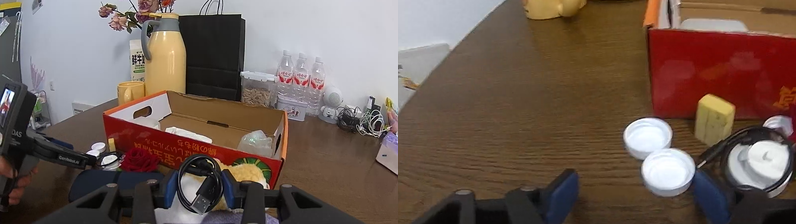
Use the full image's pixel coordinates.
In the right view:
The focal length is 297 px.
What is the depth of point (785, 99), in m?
0.19
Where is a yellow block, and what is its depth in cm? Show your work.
Position in the image: (714, 118)
Endpoints: (695, 117), (733, 124)
Span in pixels = sqrt((733 - 695)^2 + (124 - 117)^2) = 39 px
Real span ≈ 2.5 cm
Distance from the camera = focal length * real span / span in pixels = 297 * 2.5 / 39 = 19.0 cm
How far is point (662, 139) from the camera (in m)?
0.18
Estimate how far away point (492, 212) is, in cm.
8.8
